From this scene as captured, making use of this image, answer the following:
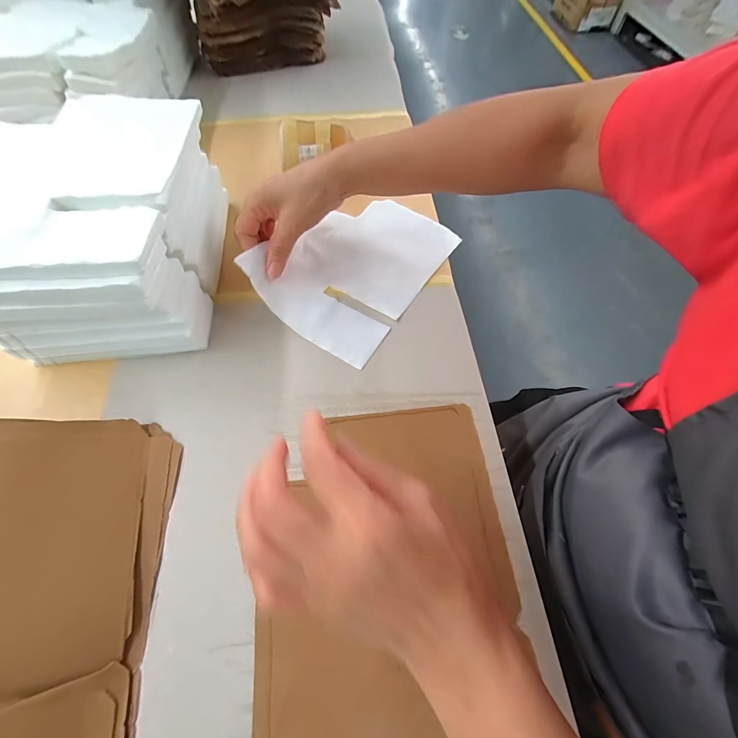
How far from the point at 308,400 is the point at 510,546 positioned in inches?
8.39

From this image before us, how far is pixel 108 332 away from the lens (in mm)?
310

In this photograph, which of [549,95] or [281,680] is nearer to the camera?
[281,680]

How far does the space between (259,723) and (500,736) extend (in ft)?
0.555

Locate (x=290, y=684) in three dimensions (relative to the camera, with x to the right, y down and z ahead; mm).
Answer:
(-54, 215, 232)

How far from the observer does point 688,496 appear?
0.206 meters

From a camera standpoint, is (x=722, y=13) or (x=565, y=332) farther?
(x=722, y=13)

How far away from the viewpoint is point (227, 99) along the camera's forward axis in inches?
24.72

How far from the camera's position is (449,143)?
0.320m

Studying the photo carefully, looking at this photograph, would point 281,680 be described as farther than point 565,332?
No

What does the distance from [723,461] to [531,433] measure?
22.2 centimetres

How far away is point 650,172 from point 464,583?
29.2 cm

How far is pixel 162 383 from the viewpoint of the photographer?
33.7cm

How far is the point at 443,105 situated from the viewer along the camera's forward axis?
2.026 m

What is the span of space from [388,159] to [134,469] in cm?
36.2

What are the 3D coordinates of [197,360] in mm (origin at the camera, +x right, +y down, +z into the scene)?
(-175, -9, 349)

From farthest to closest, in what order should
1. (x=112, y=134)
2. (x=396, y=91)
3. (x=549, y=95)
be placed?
(x=396, y=91)
(x=112, y=134)
(x=549, y=95)

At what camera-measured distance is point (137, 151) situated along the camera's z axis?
0.372 meters

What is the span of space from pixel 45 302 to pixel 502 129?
41.0cm

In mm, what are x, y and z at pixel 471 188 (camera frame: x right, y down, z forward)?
(107, -187, 354)

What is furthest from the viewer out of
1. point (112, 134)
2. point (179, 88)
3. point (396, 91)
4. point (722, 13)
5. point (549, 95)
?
point (722, 13)

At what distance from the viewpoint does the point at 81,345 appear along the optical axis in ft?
1.060

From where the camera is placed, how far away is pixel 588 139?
289 millimetres
